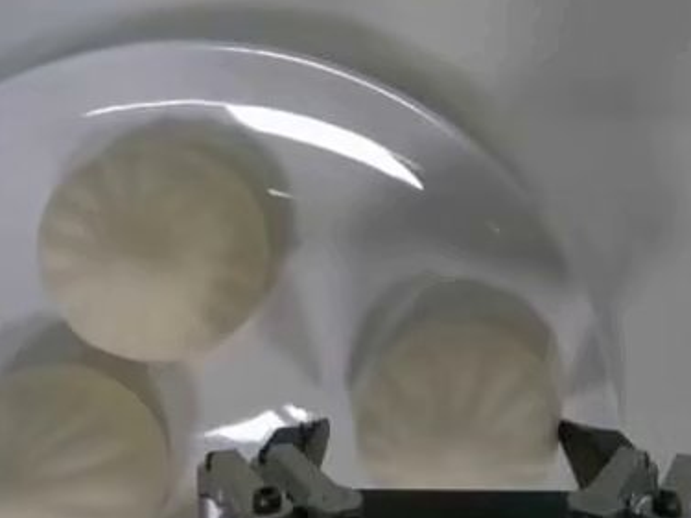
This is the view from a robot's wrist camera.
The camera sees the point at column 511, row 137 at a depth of 25.1 centimeters.
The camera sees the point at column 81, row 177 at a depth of 23.2 centimeters.
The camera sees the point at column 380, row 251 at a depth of 24.6 centimeters.
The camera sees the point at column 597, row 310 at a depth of 25.0 centimeters.
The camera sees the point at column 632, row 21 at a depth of 24.9 centimeters.
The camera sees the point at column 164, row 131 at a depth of 23.9 centimeters.
